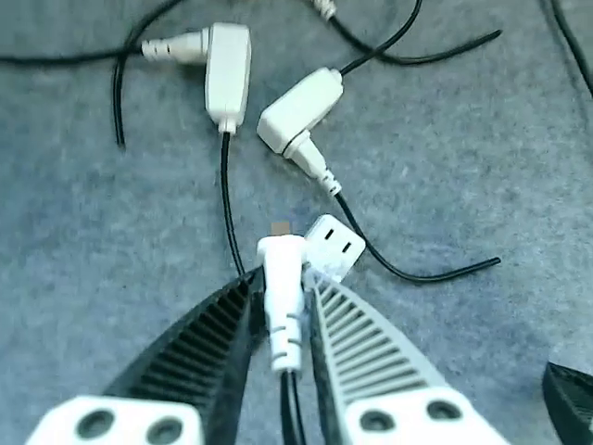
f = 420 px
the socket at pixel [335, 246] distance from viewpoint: 22.3 centimetres
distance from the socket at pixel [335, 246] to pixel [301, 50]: 12.5 centimetres
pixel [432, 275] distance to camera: 25.1 centimetres
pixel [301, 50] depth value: 25.9 centimetres
